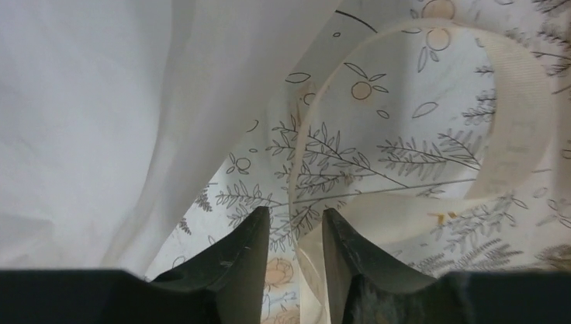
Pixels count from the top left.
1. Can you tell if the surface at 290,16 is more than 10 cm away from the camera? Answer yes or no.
yes
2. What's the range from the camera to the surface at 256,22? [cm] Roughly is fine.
14 cm
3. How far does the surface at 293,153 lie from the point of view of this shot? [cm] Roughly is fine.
16 cm
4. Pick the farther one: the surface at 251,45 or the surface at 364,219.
the surface at 364,219
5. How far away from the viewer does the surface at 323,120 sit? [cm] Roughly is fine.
15 cm
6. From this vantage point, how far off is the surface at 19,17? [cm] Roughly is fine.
15 cm
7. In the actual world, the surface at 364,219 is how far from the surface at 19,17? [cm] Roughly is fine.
18 cm
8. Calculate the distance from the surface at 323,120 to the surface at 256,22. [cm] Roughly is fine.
5 cm
